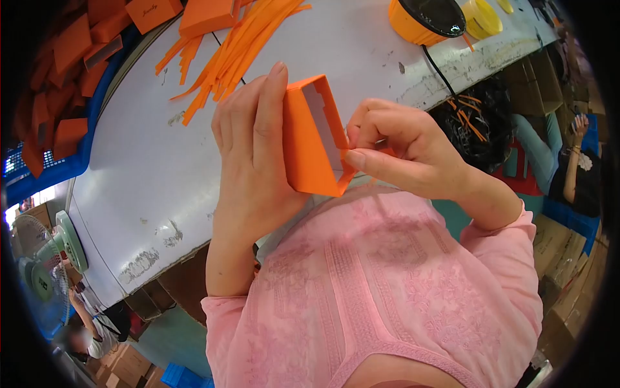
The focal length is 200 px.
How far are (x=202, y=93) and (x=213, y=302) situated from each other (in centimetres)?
31.4

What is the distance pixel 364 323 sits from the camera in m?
0.152

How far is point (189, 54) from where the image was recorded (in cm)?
22.1

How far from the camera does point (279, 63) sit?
109 millimetres

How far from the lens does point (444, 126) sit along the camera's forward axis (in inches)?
20.19

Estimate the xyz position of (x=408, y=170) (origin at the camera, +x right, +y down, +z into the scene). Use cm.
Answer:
(7.3, -1.4, 13.7)

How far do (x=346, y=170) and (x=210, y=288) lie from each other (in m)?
0.269

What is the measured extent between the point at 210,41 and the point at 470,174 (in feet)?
1.264

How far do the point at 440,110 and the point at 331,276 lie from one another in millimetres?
602

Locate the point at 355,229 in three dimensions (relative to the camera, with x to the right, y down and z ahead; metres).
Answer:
(0.059, 0.055, 0.259)

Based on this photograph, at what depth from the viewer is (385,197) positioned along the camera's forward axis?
282 mm

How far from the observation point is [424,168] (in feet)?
0.437

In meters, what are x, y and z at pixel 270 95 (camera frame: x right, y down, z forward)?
(-0.025, -0.058, 0.112)

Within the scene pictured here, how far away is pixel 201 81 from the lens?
231 mm

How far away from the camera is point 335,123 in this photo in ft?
0.505

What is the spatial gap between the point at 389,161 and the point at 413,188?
0.028 meters

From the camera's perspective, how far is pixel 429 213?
0.240 metres
